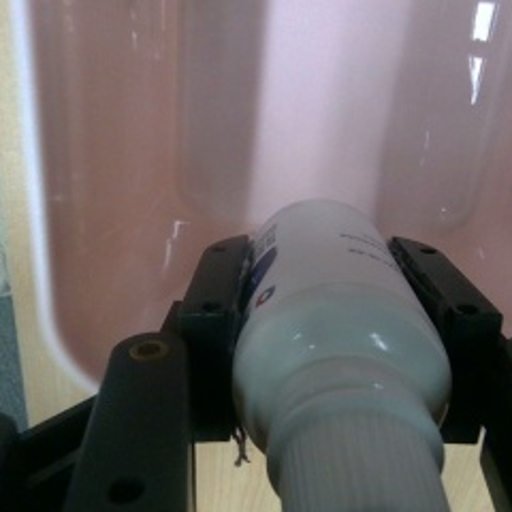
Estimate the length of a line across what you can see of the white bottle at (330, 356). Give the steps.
True size: about 3.1 cm
Opposite edges: (235, 356), (444, 356)
Size in the image = 444 - 235 = 209 px
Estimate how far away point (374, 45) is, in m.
0.193
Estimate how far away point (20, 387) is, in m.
0.948
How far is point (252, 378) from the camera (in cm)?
6.8
